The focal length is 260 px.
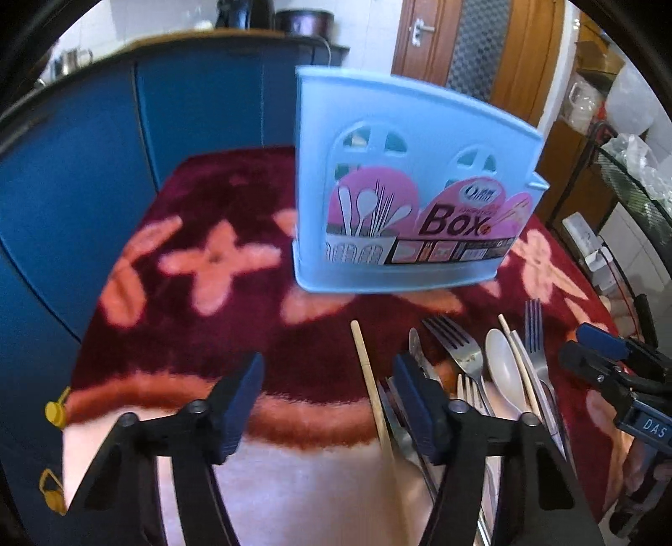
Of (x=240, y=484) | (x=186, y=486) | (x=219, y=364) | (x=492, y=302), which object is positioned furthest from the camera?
(x=492, y=302)

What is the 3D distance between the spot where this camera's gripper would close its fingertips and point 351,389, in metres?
0.024

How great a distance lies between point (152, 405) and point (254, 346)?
0.073 metres

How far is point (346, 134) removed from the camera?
0.337ft

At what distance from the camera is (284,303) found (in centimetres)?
17.3

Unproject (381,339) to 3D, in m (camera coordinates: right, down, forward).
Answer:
(0.032, 0.032, 0.159)

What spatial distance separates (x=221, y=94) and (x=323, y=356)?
749 mm

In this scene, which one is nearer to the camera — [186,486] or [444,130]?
[186,486]

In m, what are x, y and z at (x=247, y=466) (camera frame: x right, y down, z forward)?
(-0.040, 0.086, 0.098)

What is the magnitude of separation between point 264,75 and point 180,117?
0.375m

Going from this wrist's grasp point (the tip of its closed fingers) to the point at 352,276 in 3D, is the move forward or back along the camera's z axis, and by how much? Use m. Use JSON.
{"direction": "forward", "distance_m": 0.046}

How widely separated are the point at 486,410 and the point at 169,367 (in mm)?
191

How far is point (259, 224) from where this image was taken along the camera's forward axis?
0.746 ft

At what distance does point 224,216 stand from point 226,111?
1.956 ft

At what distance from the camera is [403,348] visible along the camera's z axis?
0.154 metres

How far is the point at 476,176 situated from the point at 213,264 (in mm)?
194

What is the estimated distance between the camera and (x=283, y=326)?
159 mm

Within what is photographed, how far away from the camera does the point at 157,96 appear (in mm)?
350

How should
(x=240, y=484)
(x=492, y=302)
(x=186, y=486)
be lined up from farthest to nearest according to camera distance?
(x=492, y=302) → (x=240, y=484) → (x=186, y=486)

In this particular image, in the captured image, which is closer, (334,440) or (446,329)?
(334,440)

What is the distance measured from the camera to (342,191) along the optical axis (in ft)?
0.413

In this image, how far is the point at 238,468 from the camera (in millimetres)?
97

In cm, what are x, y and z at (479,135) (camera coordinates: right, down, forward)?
(7.7, -7.8, 10.1)

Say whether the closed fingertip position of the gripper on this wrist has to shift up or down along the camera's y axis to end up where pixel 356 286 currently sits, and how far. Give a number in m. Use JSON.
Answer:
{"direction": "up", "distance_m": 0.036}

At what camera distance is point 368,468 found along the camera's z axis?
10.4cm

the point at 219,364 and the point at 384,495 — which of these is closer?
the point at 384,495

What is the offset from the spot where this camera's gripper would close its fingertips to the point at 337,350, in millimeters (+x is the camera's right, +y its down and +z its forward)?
(4, 3, 20)
